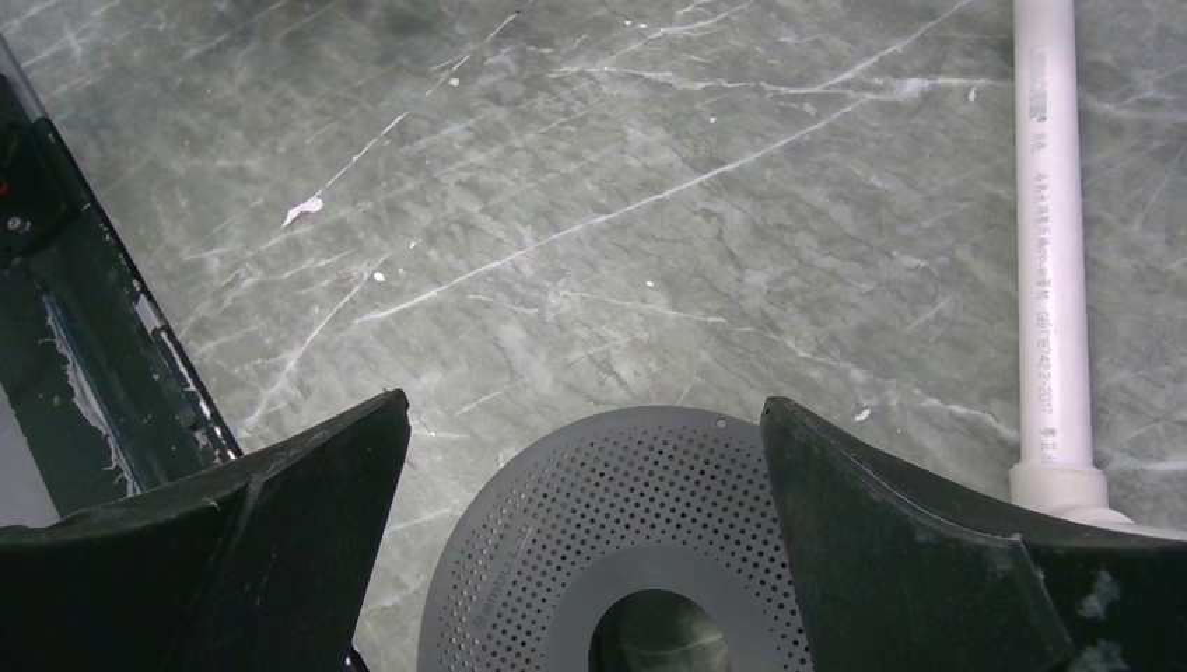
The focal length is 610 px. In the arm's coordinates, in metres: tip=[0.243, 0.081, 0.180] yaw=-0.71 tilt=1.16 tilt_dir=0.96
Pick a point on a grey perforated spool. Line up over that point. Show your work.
Grey perforated spool: pixel (629, 510)
Going straight down, the gripper lands at: (649, 449)
Error right in the picture ≈ -0.009 m
Error up in the picture ≈ -0.025 m
Picture right, in the arm's axes = (cos(yaw), sin(yaw)) = (cos(-0.71), sin(-0.71)) = (0.758, -0.652)
Picture up, in the arm's axes = (-sin(yaw), cos(yaw)) = (0.652, 0.758)
Move = error right × picture right + error up × picture up = -0.009 × (0.758, -0.652) + (-0.025) × (0.652, 0.758) = (-0.023, -0.013) m
Target = tip + move = (0.243, 0.081) + (-0.023, -0.013) = (0.220, 0.068) m
Distance to move = √((-0.023)² + (-0.013)²) = 0.026 m
Already lined up (within 0.02 m)? 0.026 ≥ 0.02, so no
